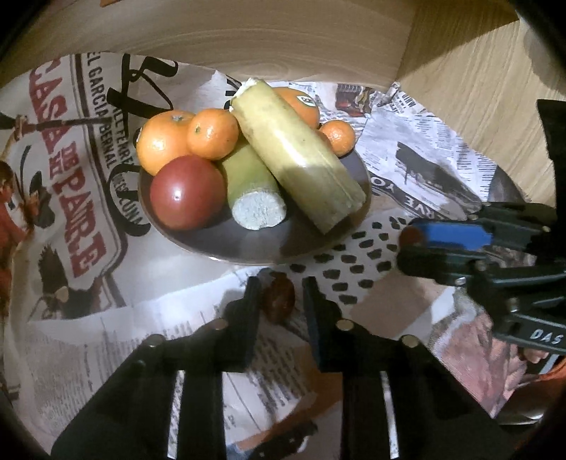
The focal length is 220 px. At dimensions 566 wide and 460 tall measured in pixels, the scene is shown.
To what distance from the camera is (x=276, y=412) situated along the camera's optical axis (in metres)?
0.080

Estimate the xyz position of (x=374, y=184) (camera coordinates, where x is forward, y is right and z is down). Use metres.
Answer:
(0.198, 0.090, -0.043)

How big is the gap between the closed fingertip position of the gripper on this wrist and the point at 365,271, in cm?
5.8

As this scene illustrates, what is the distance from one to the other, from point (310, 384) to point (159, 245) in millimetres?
128

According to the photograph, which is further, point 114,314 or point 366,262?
point 366,262

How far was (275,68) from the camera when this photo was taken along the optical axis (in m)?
0.266

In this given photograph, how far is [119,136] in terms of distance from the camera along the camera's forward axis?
15.4 cm

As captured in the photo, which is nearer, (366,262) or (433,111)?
(366,262)

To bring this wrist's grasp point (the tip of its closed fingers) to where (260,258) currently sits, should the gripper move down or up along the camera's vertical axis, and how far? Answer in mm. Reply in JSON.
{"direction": "up", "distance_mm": 18}

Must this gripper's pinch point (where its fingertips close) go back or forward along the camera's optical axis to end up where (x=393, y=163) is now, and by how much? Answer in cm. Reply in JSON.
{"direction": "forward", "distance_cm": 9.8}

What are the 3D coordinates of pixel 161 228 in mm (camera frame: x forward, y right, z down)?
(117, -73, 0)

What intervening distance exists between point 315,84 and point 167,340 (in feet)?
1.258

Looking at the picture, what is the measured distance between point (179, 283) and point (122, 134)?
0.161m

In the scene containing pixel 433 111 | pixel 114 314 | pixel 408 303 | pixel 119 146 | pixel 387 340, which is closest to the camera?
pixel 387 340

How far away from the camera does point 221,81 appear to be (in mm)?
225

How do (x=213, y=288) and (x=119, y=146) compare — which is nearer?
(x=213, y=288)

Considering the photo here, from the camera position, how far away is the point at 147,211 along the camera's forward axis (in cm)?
12.3

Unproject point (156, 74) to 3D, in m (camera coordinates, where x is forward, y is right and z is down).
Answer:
(0.149, -0.126, -0.153)

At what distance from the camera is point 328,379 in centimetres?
9.4

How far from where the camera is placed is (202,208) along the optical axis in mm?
114

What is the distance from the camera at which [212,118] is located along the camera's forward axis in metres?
0.115

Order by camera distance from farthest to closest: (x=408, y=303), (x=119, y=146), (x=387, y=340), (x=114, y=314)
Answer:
(x=119, y=146) → (x=408, y=303) → (x=114, y=314) → (x=387, y=340)

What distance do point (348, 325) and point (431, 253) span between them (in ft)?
0.185

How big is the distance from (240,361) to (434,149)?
412mm

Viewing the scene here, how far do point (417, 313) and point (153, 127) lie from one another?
0.226m

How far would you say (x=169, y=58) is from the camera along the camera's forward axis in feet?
0.623

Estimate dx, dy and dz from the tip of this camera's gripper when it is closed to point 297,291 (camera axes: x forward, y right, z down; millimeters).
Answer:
(-2, 9, 3)
